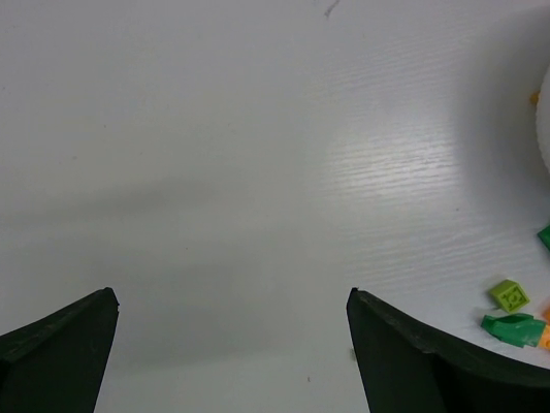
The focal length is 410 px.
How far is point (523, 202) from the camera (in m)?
0.273
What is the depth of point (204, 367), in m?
0.307
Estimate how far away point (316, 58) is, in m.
0.271
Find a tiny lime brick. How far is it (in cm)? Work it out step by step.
Position in the image: (507, 293)
Endpoints: (498, 303), (520, 288)
Apparent size = √((520 - 498)² + (303 - 288)²) = 27 px
Physical size ≈ 1.8 cm
Depth = focal length × physical size / apparent size = 410 × 1.8 / 27 = 27.3 cm
